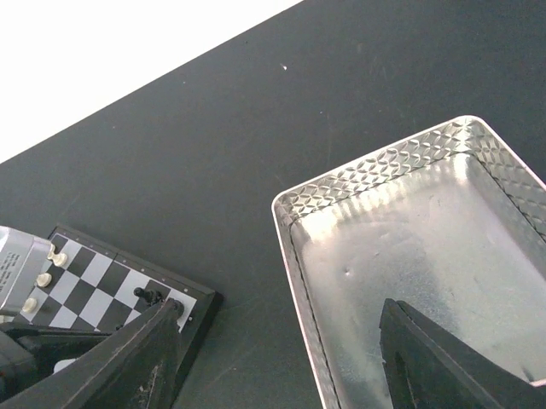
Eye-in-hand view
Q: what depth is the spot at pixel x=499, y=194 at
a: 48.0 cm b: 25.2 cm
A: b: 25.2 cm
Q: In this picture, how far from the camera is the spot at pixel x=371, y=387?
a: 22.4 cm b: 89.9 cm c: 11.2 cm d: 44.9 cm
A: a: 22.4 cm
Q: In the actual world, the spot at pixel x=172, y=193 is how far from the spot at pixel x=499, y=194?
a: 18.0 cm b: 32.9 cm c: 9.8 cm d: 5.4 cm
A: b: 32.9 cm
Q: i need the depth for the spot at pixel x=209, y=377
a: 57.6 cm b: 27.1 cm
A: b: 27.1 cm
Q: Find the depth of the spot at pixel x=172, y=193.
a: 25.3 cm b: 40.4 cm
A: b: 40.4 cm
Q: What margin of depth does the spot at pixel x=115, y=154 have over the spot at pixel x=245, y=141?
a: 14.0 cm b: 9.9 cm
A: b: 9.9 cm
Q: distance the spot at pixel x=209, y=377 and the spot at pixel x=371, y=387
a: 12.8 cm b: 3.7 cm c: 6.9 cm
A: a: 12.8 cm
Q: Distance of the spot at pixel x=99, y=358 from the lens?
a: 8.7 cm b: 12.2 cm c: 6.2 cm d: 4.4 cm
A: c: 6.2 cm
